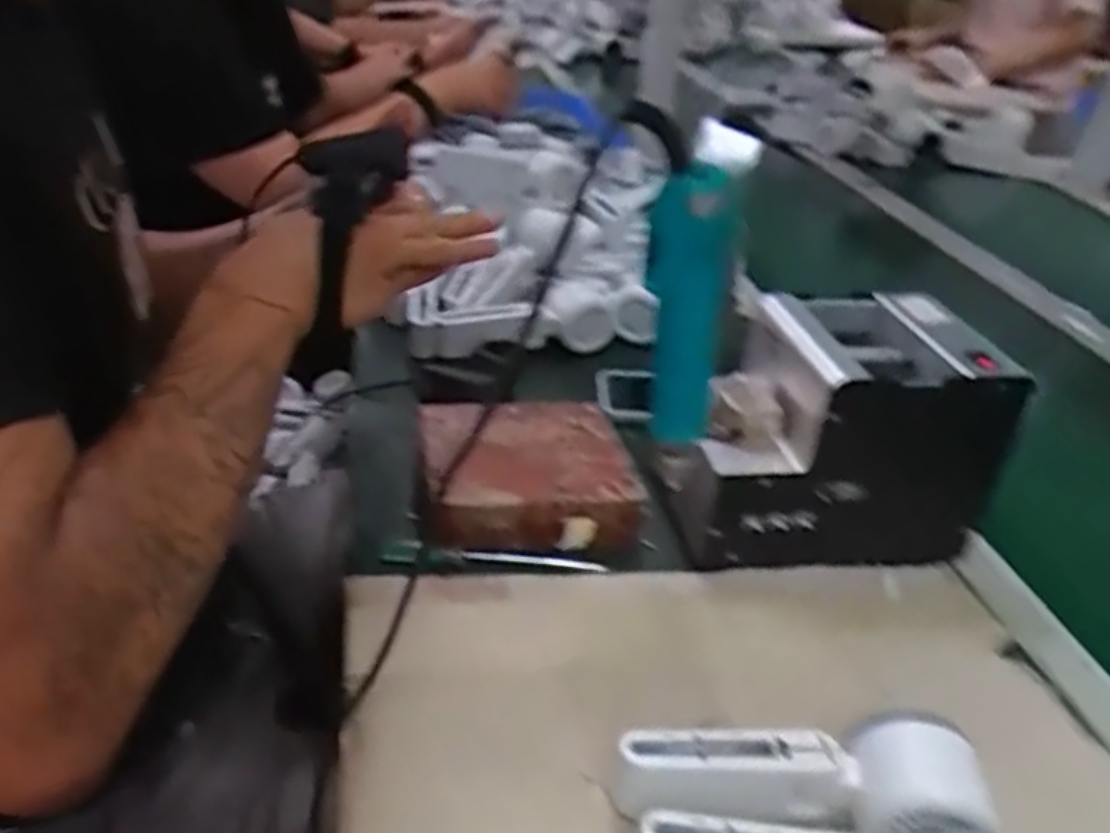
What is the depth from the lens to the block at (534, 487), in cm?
65.5
